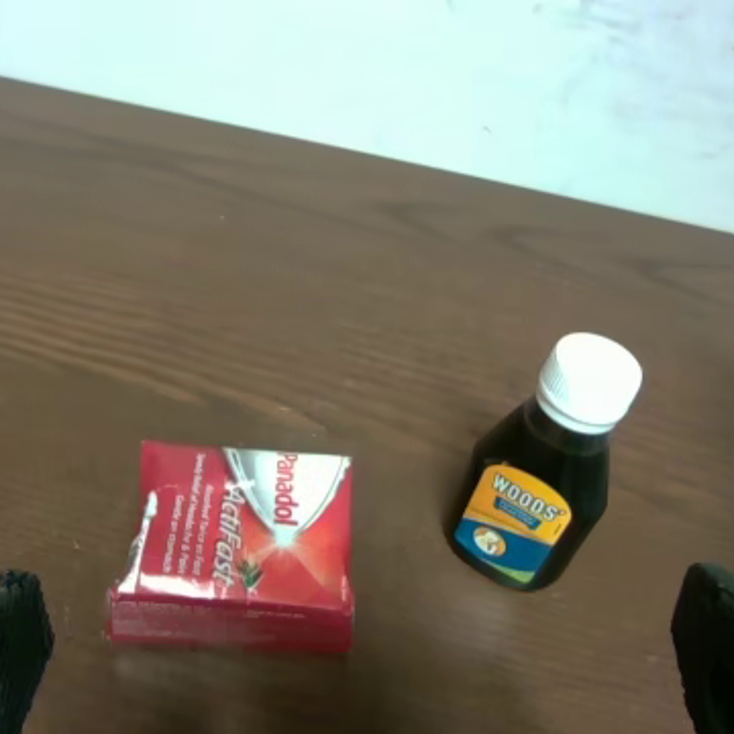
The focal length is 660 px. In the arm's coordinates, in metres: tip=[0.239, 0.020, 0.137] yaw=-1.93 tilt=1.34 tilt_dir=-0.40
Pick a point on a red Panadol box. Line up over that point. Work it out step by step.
Red Panadol box: at (235, 549)
Going straight down, the gripper lands: below the image
Gap right in the image ≈ -0.019 m
Gap up in the image ≈ 0.088 m
Image right, in the arm's axes = (cos(yaw), sin(yaw)) = (cos(-1.93), sin(-1.93)) = (-0.352, -0.936)
Image up, in the arm's axes = (-sin(yaw), cos(yaw)) = (0.936, -0.352)
Move = gap right × image right + gap up × image up = -0.019 × (-0.352, -0.936) + 0.088 × (0.936, -0.352) = (0.089, -0.013) m
Target = tip + move = (0.239, 0.020) + (0.089, -0.013) = (0.328, 0.007) m
Distance to move = √(0.089² + (-0.013)²) = 0.090 m
Lined up to begin with (within 0.02 m)? 0.090 ≥ 0.02, so no
